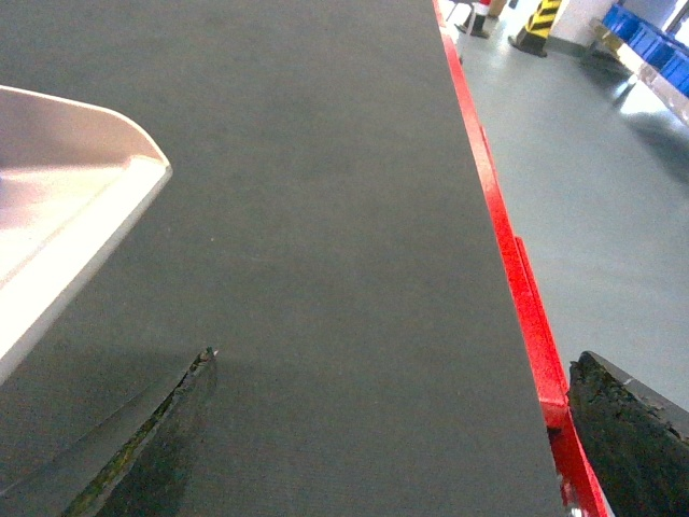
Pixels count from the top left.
<question>Tell me the distance between the camera and the tray at 74,183.
A) 9 inches
B) 14 inches
C) 33 inches
D) 21 inches</question>
<answer>A)</answer>
<question>Less than 10 inches from the camera: is that where pixel 506,231 is?
A) No
B) Yes</question>
<answer>A)</answer>
<question>What's the z-distance of pixel 16,225 from the camera?
A) 8 inches
B) 4 inches
C) 6 inches</question>
<answer>A)</answer>
